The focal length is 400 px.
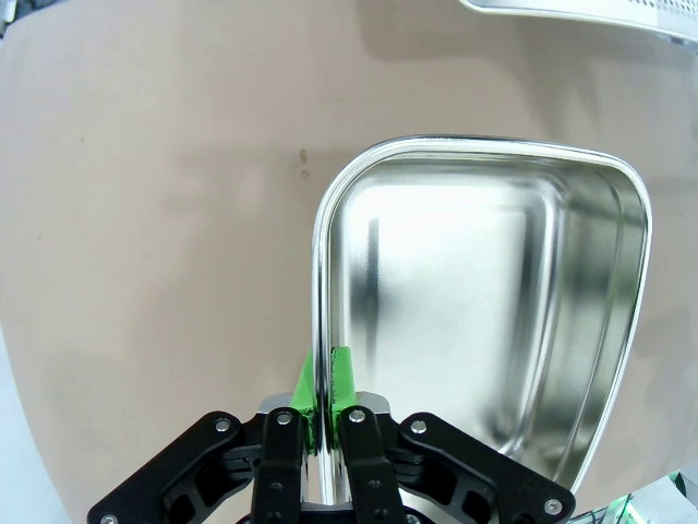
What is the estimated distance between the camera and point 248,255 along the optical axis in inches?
11.77

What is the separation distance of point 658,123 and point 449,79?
242 mm

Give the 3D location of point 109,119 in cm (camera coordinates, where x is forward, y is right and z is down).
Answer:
(27.0, -19.8, -12.3)

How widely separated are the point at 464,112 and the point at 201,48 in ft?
0.712

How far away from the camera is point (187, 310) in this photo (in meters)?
0.303

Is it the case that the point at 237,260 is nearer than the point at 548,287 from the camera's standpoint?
No

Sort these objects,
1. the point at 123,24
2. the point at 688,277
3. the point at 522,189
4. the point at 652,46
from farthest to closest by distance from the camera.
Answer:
the point at 688,277 > the point at 652,46 > the point at 123,24 > the point at 522,189

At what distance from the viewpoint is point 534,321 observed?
250mm

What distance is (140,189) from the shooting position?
0.283 m

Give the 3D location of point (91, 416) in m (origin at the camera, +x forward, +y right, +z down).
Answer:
(0.313, -0.254, 0.147)

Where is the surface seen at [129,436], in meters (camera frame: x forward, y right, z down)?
(0.319, -0.213, 0.164)

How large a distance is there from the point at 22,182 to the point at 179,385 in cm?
24.2

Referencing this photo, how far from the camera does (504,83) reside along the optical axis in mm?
287

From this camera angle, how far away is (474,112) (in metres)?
0.290

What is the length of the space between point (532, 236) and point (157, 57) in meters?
0.315

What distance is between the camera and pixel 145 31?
0.850 feet

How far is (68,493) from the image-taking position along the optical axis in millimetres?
328

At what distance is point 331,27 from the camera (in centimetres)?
27.1

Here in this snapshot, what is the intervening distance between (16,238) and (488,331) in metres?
0.413

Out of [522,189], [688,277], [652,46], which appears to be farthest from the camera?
[688,277]

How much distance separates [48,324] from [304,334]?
24.8cm

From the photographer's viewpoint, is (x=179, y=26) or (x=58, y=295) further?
(x=58, y=295)

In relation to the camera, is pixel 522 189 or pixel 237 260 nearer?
pixel 522 189
